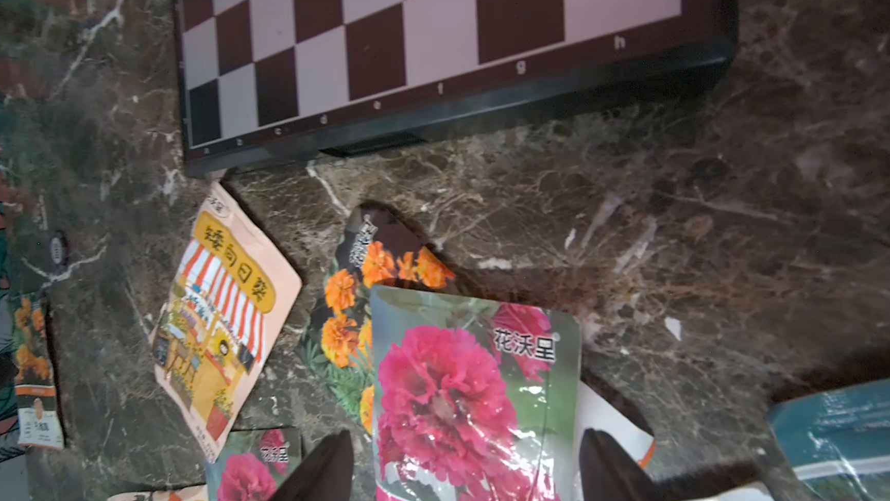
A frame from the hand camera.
Q: Relative to the point where the closed fingertips meet, find the position of the packet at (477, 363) along the camera axes x right, y up, z backward. Give the answer in mm.
A: (7, 5, -61)
